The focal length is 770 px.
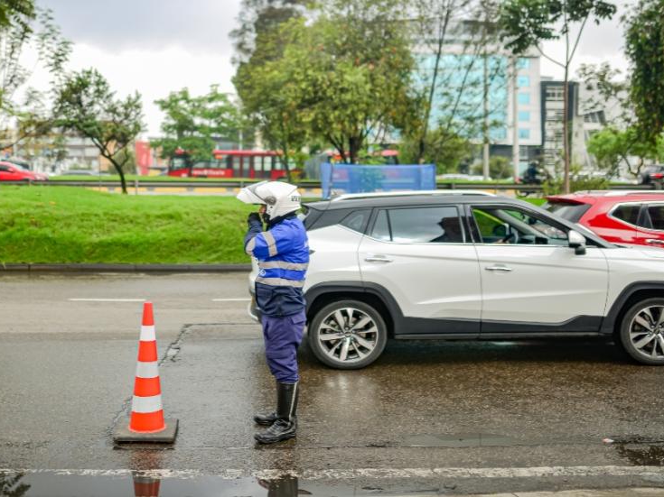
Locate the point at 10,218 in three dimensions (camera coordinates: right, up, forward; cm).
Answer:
(-719, 67, 1707)

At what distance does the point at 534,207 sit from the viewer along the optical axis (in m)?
7.59

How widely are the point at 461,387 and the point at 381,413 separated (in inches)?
42.6

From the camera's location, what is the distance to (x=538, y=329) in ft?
23.9

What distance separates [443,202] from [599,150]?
57.5m

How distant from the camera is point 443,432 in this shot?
18.0ft

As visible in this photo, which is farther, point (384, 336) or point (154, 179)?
point (154, 179)

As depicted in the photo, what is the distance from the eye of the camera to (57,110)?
25.6 metres

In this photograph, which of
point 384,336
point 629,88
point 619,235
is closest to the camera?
point 384,336

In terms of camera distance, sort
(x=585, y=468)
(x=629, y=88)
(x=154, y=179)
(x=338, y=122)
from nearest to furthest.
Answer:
(x=585, y=468) → (x=629, y=88) → (x=338, y=122) → (x=154, y=179)

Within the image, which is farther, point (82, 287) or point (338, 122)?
point (338, 122)

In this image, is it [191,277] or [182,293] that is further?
[191,277]

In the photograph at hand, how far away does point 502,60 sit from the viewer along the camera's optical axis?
30023 millimetres

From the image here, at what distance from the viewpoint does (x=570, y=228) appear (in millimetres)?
7327

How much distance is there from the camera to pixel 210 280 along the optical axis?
14468 mm

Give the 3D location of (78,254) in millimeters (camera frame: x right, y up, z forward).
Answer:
(-5420, -134, 16312)

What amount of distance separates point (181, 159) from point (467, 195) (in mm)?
53880

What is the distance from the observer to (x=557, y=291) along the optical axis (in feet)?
23.8

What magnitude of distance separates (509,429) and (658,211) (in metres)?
5.73

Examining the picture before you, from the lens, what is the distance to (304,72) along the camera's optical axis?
28738 millimetres

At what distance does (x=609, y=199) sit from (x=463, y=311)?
3.97 metres

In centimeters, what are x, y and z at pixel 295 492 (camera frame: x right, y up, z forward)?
(-21, -139, 437)

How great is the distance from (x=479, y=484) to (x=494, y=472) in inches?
9.5
